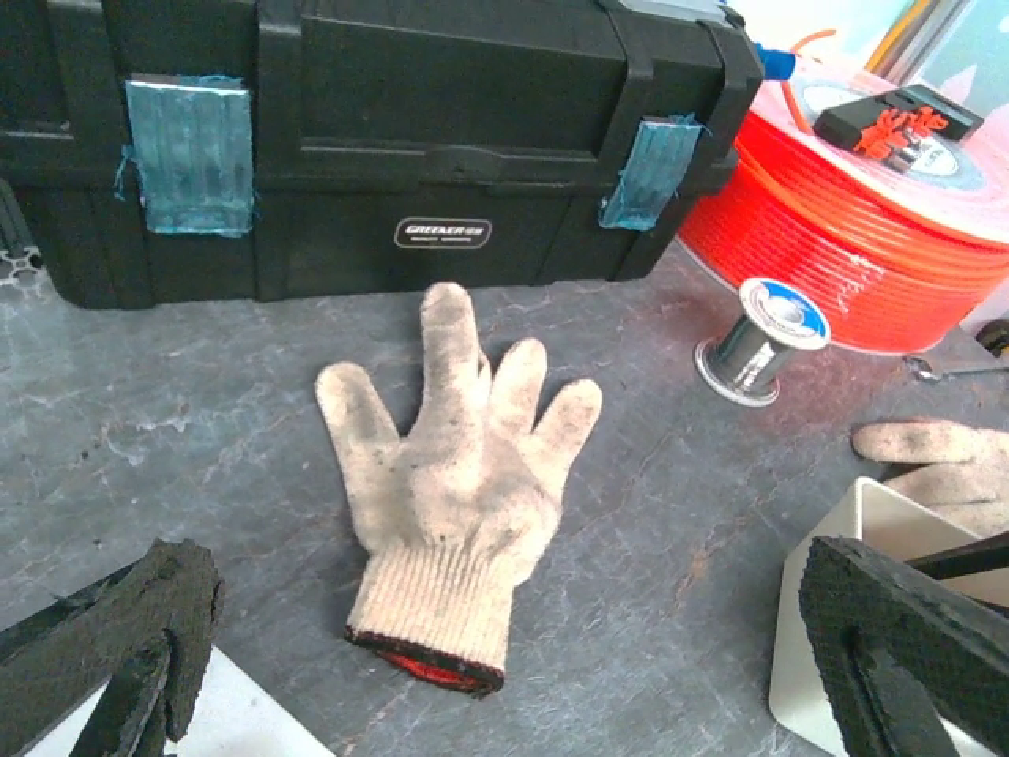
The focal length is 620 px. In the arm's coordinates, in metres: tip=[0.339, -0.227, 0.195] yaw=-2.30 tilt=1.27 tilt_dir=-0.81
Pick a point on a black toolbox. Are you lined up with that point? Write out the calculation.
Black toolbox: at (394, 142)
Spot straight below the gripper: below the image
Error right in the image ~ -0.054 m
Error up in the image ~ 0.271 m
Image right, in the arm's axes = (cos(yaw), sin(yaw)) = (cos(-2.30), sin(-2.30)) = (-0.666, -0.746)
Image up, in the arm's axes = (-sin(yaw), cos(yaw)) = (0.746, -0.666)
Move = error right * image right + error up * image up = -0.054 * (-0.666, -0.746) + 0.271 * (0.746, -0.666) = (0.238, -0.140) m
Target = tip + move = (0.339, -0.227) + (0.238, -0.140) = (0.577, -0.367) m
Length of the move = sqrt(0.238**2 + (-0.140)**2) = 0.276 m
Lined up (within 0.02 m)? 0.276 >= 0.02, so no
